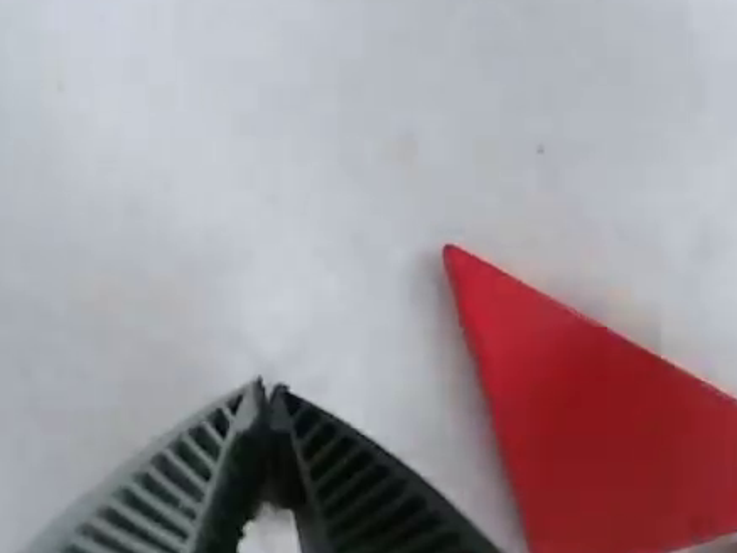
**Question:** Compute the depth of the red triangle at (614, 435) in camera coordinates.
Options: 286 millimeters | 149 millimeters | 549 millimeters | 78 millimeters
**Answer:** 149 millimeters

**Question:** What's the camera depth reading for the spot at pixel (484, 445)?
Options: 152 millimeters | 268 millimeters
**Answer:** 152 millimeters

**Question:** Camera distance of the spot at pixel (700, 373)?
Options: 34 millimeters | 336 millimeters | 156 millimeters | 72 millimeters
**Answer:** 156 millimeters

